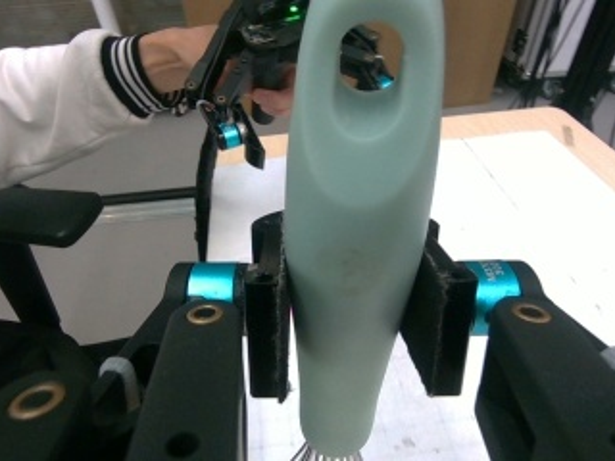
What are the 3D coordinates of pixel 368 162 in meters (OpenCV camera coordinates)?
(0.010, -0.011, 0.070)

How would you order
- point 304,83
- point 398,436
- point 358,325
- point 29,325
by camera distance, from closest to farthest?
point 304,83
point 358,325
point 398,436
point 29,325

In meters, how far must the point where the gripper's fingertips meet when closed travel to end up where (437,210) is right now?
0.43

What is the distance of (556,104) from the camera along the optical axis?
143.1 cm

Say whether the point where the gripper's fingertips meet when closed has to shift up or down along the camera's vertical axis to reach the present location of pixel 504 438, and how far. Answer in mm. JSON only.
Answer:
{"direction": "down", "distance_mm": 27}

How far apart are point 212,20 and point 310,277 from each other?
1888mm

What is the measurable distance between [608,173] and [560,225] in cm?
15.7

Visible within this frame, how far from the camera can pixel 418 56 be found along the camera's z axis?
0.209ft

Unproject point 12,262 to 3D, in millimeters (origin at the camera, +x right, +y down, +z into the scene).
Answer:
(-410, 44, 565)

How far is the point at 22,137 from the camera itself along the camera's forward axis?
0.40 metres

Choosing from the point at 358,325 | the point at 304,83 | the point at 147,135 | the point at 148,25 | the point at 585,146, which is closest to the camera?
the point at 304,83

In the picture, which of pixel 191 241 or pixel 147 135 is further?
pixel 147 135

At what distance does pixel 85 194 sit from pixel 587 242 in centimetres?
59.7

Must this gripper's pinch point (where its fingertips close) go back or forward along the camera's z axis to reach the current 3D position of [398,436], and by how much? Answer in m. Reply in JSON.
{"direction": "forward", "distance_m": 0.205}

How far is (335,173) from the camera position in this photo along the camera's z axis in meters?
0.07

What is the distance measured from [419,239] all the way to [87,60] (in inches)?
15.29

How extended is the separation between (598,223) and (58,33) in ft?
9.33

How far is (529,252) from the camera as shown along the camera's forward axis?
17.91 inches

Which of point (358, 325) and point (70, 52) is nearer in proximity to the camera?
point (358, 325)

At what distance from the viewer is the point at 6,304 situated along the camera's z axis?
1.33 meters

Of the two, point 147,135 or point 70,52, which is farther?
point 147,135

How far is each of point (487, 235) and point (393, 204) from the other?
0.45 m

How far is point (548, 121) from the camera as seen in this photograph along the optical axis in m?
0.69

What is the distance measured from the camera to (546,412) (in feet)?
0.18

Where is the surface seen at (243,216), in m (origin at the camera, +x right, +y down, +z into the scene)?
(-0.081, -0.018, 0.523)

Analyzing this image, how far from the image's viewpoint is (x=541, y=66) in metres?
1.22

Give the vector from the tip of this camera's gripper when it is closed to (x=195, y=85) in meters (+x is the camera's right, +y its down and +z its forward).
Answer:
(-0.080, -0.103, 0.158)
